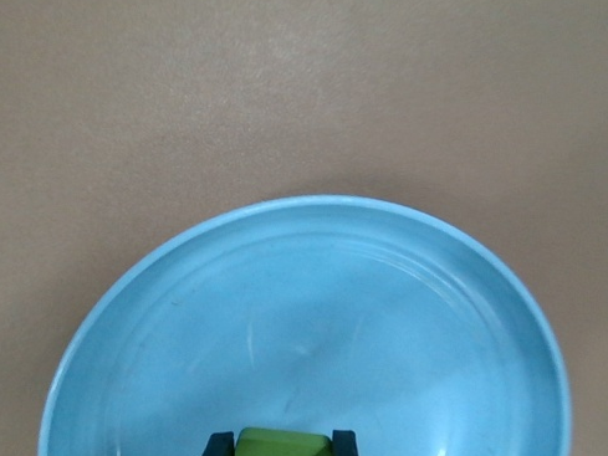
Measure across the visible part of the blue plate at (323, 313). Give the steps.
True size ≈ 17.6 cm
Edge pixels: (67, 349), (565, 373)
Size in pixels = √((565 - 67)² + (373 - 349)²) = 499 px
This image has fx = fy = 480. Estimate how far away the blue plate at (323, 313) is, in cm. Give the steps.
Distance from the camera = focal length × true size / size in pixels = 480 × 17.6 / 499 = 16.9 cm
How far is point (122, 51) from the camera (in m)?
0.163
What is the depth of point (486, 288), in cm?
17.9
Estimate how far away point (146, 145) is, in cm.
17.0
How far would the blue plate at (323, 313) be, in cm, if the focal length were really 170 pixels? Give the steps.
Distance from the camera = focal length × true size / size in pixels = 170 × 17.6 / 499 = 6.0 cm
